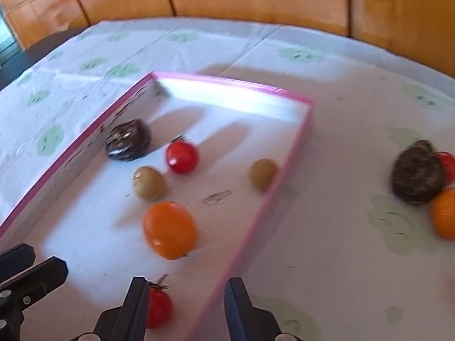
the small red tomato seen at <181, 153> measured width	2.8 centimetres
grip width for the dark fruit seen at <127, 142>	4.5 centimetres
sensor-to-small red tomato seen at <181, 153> distance	23.1 centimetres
